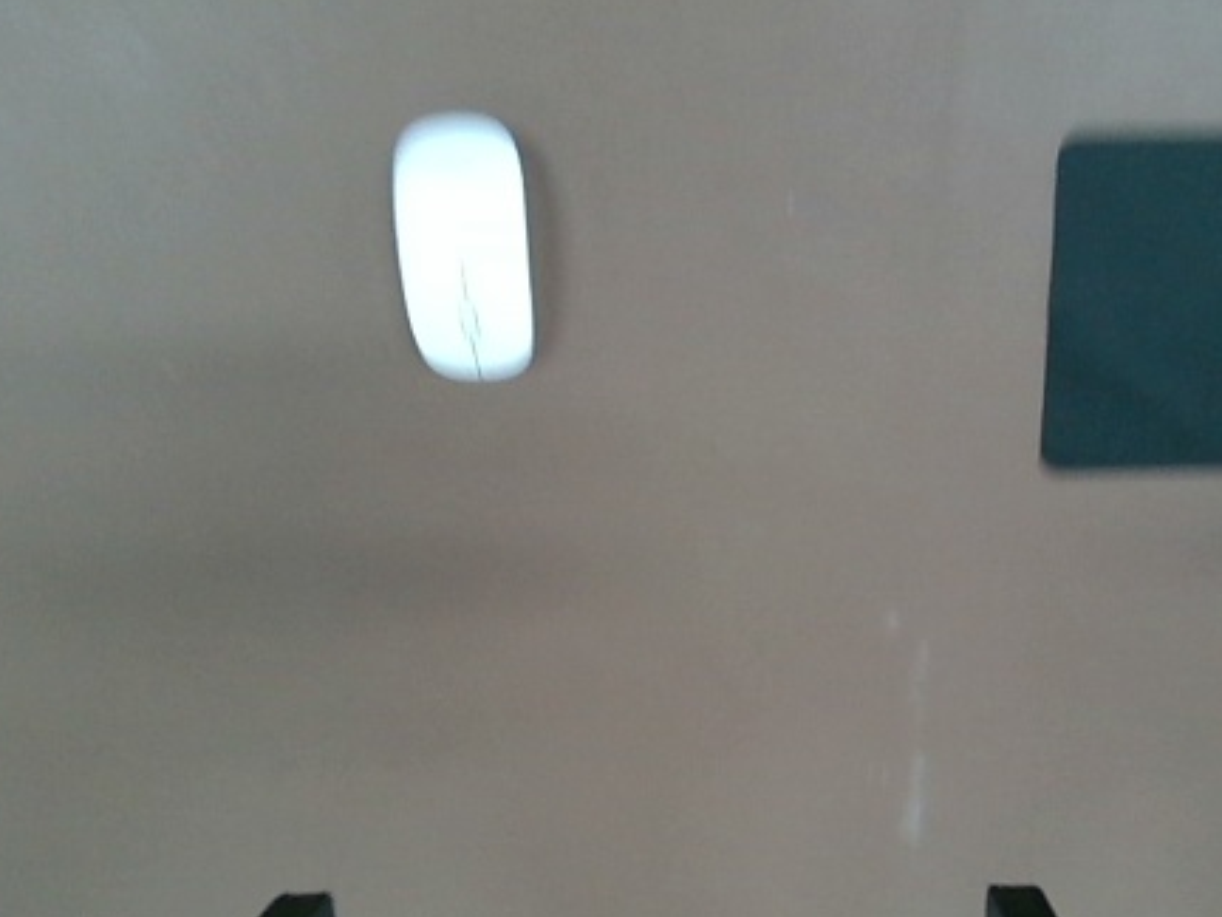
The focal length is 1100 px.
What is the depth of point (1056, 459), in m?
0.549
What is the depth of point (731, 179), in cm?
50.5
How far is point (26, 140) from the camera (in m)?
0.492
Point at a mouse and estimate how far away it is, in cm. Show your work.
Pixel: (459, 176)
Edge pixels: (454, 115), (471, 381)
Size in the image = √((471 − 454)² + (381 − 115)²) = 267 px
Actual size ≈ 12.1 cm
Depth = focal length × actual size ÷ size in the image = 1100 × 12.1 ÷ 267 = 49.9 cm
